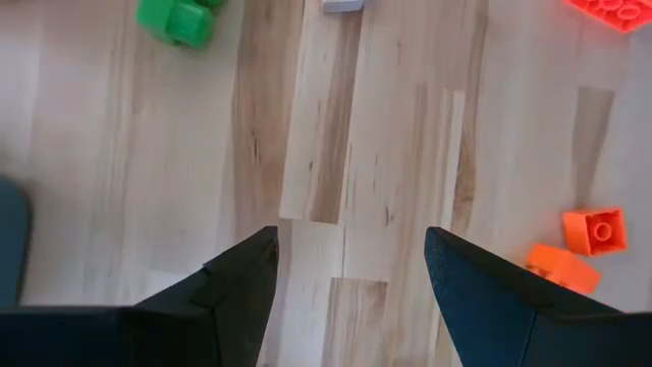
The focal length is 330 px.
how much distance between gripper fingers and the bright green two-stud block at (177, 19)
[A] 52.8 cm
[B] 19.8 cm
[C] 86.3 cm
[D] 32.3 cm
[B] 19.8 cm
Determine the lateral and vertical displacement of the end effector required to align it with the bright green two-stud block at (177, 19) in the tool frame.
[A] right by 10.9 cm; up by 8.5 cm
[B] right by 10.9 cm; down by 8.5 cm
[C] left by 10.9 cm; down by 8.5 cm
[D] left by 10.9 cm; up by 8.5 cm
[D] left by 10.9 cm; up by 8.5 cm
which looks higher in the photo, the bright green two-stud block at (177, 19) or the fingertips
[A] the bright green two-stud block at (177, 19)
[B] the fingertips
[A] the bright green two-stud block at (177, 19)
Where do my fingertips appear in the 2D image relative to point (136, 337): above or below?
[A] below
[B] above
[B] above
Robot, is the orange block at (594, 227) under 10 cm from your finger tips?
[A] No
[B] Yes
[A] No
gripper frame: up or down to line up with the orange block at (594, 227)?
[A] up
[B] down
[B] down
